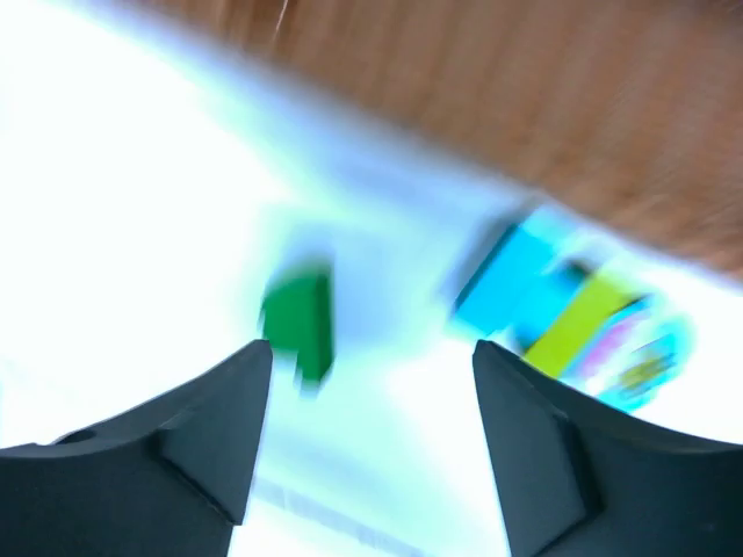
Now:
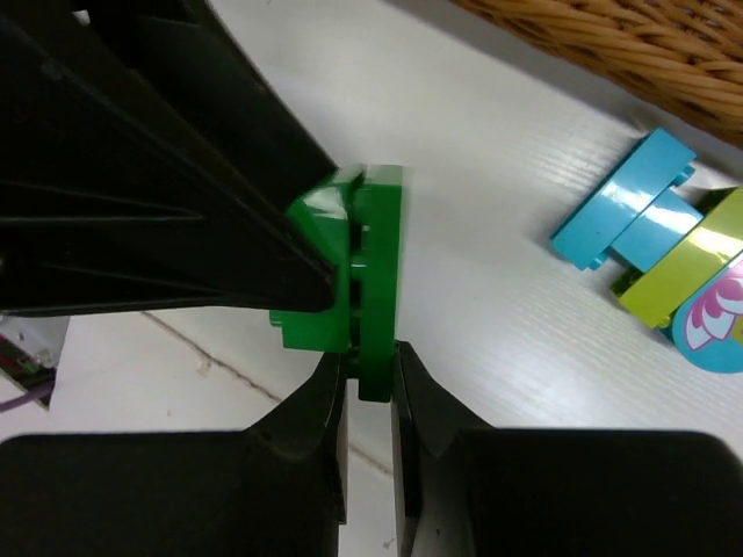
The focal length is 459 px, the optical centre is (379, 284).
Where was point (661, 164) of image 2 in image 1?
[542, 239]
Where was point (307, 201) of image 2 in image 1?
moved
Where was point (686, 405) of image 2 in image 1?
hidden
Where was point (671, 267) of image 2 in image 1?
[563, 328]
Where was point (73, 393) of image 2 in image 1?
hidden
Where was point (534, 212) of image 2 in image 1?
[442, 274]
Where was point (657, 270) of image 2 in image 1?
[552, 332]
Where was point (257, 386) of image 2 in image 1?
hidden
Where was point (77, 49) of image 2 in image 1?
moved
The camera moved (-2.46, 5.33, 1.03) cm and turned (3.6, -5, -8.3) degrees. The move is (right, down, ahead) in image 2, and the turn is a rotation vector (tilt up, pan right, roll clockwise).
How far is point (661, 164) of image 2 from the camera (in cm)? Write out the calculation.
Same point in image 1: (542, 239)
Lens distortion: small
Without the rotation = (542, 239) rotated by (-3.6, 5, 8.3) degrees = (591, 295)
Disparity in y = 295 − 164 = 131 px
Pixels from centre = 295 − 284 = 11 px
Depth = (focal length × move down − pixels from centre × move ahead) / disparity = (459 × 5.33 − 11 × 1.03) / 131 = (2446.47 − 11.33) / 131 = 2435.14 / 131 = 18.6 cm
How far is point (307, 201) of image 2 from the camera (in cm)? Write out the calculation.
Same point in image 1: it moved, so can't triangulate
Depth ≈ 11.0 cm
